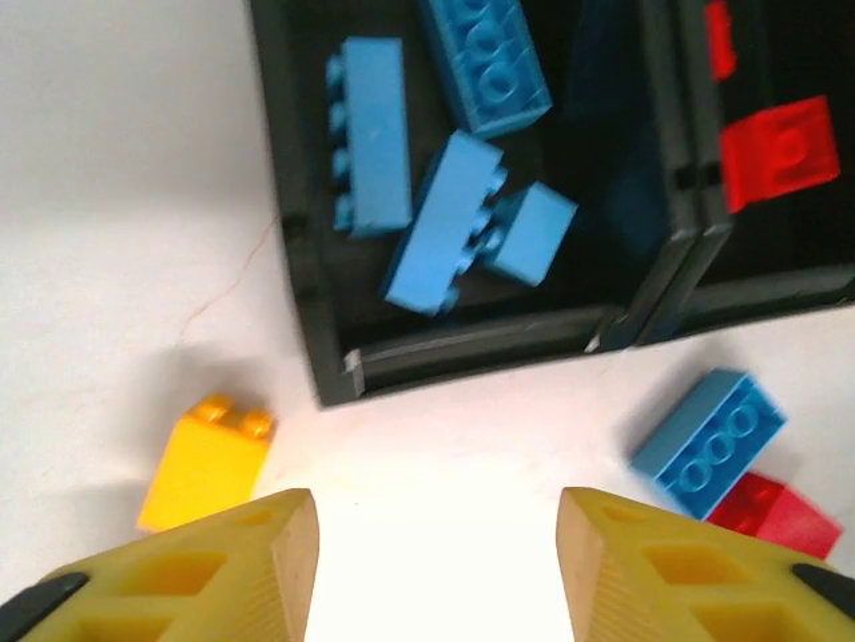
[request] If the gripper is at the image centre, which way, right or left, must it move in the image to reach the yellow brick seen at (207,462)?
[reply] left
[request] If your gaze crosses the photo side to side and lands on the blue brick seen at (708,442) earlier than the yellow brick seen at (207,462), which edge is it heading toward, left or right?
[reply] left
